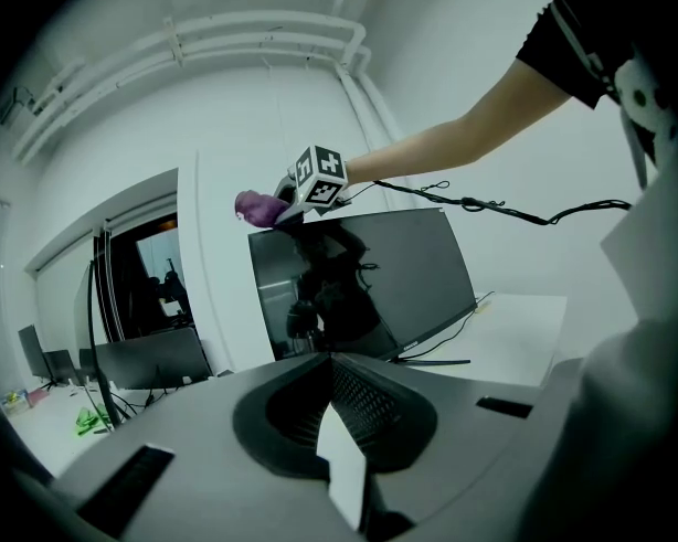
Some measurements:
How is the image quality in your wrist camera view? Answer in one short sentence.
The view has strong fisheye distortion with dark corners and a cool greenish tint.

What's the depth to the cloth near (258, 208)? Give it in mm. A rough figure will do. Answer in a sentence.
It's 318 mm away.

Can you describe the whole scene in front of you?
I see a white-walled room with pipes near the ceiling and several black monitors on white desks. An arm reaches in from the right with a device carrying a cube of black-and-white markers, holding something purple at the top of the nearest monitor. A dark cable trails from the device, and a bright green item lies on the desk at the left.

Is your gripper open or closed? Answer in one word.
Closed

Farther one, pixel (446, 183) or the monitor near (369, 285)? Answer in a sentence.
Pixel (446, 183) is further away.

